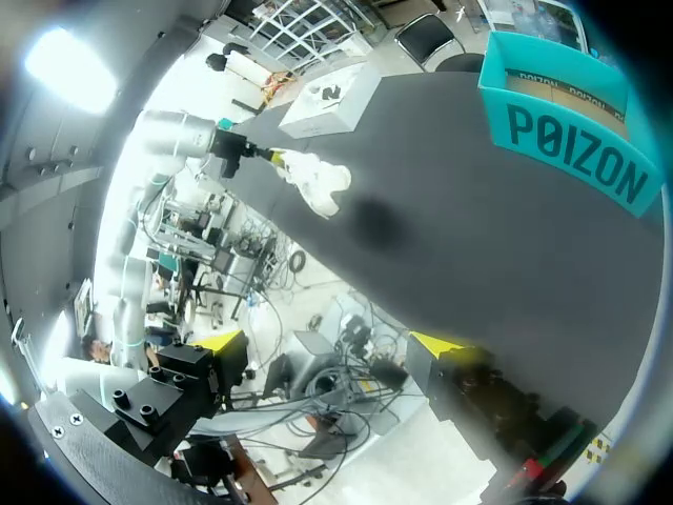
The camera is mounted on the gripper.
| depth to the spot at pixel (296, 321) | 5.6 feet |
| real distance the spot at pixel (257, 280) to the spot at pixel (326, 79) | 6.4 feet |
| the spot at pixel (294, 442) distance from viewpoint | 4.4 feet |
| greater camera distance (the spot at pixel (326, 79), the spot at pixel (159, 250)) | the spot at pixel (159, 250) |
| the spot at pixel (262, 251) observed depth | 7.1 feet |
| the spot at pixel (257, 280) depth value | 7.3 feet |
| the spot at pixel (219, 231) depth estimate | 8.1 feet |
